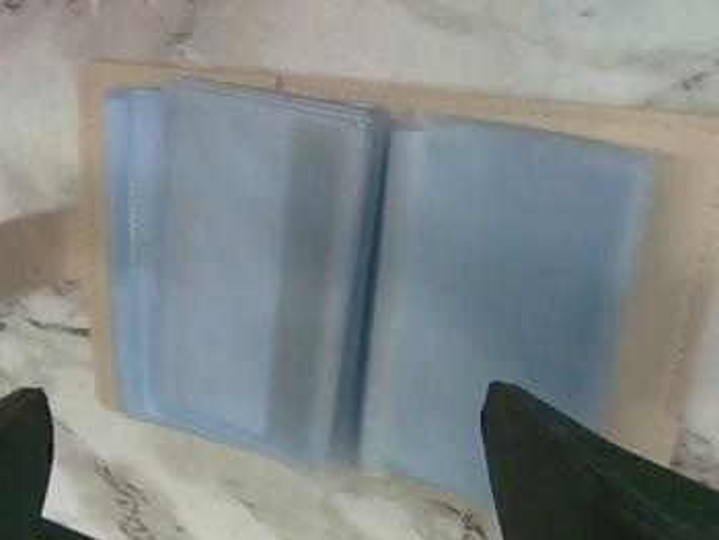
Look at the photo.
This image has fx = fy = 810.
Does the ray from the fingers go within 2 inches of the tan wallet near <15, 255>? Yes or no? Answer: no
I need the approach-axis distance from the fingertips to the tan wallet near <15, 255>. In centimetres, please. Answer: 7.1
